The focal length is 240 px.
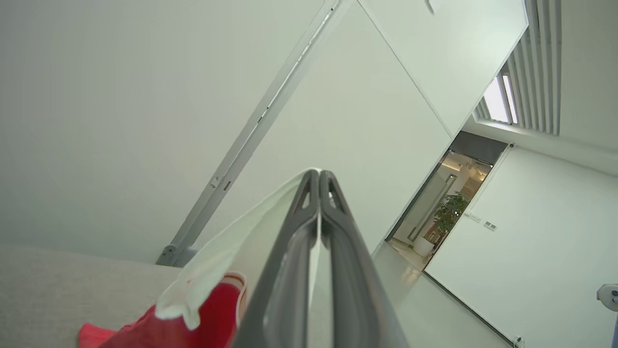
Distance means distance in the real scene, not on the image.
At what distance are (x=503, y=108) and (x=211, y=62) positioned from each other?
3787 millimetres

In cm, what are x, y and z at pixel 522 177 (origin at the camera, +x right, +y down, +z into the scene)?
(306.7, 14.3, 330.1)

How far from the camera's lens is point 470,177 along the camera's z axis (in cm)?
413.9

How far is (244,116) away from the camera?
0.73m

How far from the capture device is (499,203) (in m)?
3.36

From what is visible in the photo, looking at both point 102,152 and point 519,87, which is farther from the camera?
point 519,87

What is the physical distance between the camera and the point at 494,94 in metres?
2.94

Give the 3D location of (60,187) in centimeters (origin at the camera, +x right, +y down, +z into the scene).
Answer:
(-60.6, 5.0, 55.0)

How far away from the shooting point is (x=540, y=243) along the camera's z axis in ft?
9.43

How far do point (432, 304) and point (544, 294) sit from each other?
1.45 metres

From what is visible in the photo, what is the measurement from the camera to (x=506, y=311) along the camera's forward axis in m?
2.83

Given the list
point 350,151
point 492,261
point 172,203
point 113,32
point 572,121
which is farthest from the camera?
point 492,261

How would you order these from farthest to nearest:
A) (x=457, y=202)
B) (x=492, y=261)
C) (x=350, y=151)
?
(x=457, y=202) > (x=492, y=261) > (x=350, y=151)

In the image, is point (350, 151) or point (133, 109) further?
point (350, 151)

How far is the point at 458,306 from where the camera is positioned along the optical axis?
302.2cm

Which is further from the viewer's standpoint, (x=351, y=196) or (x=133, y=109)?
(x=351, y=196)

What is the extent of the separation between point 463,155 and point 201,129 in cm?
482.1

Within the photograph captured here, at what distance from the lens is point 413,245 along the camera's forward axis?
4.24 meters

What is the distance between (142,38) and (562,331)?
14.160 ft

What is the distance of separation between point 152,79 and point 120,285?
1.516 feet

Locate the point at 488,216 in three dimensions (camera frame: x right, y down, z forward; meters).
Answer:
(2.619, 0.721, 3.375)

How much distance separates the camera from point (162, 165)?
2.159ft

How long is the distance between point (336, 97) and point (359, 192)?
18.86 inches
